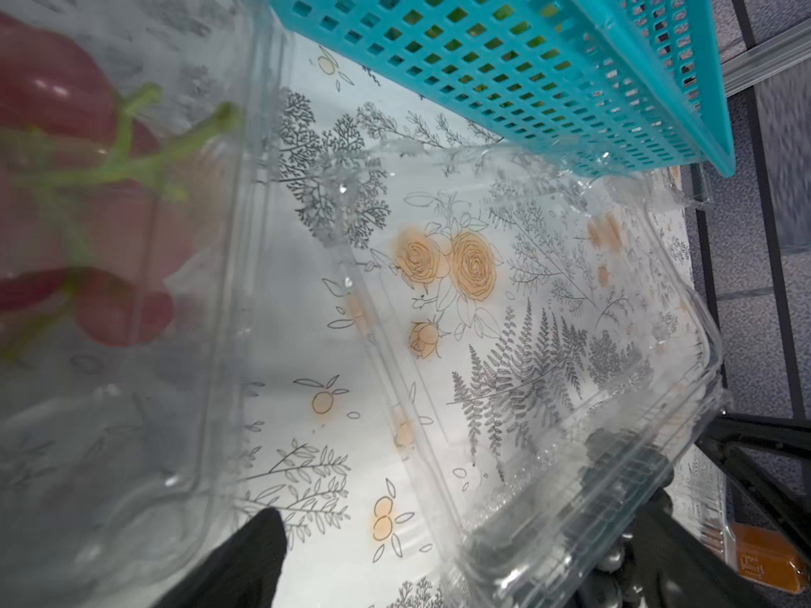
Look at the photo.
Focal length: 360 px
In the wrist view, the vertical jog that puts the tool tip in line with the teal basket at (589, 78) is 106 millimetres up.
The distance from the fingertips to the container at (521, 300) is 168 millimetres.
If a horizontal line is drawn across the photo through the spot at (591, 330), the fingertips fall below it.
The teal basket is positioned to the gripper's right.
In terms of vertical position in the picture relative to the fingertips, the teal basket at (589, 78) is further up.
